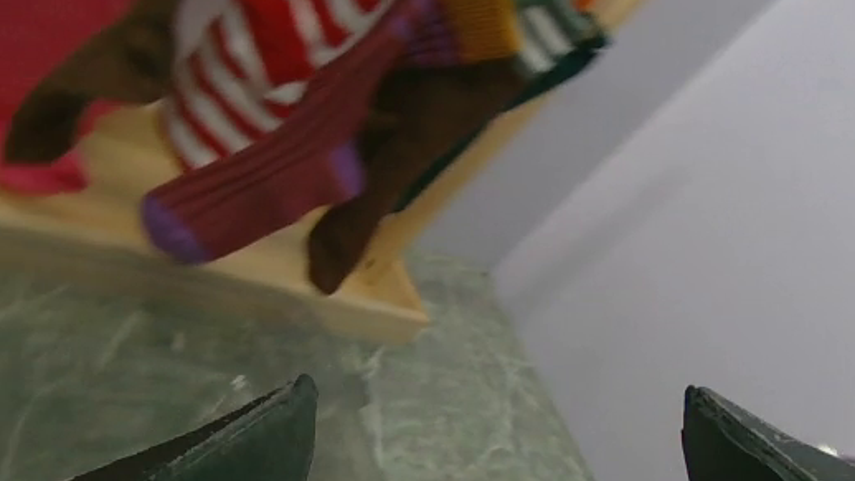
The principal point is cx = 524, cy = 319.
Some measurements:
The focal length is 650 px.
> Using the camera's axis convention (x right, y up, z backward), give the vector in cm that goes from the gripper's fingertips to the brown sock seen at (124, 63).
(-26.0, 18.8, -27.5)
